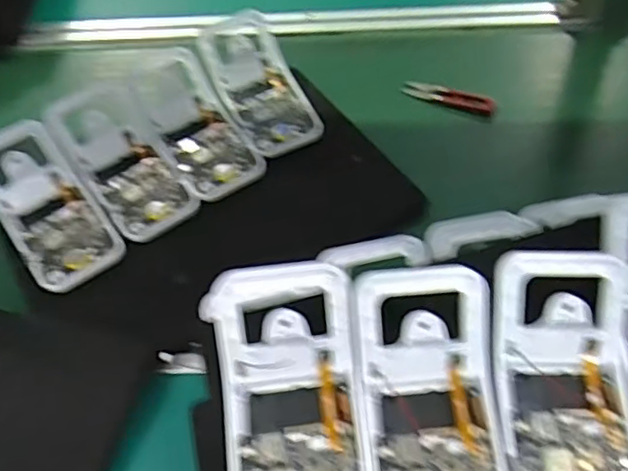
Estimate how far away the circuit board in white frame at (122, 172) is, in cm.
58.7
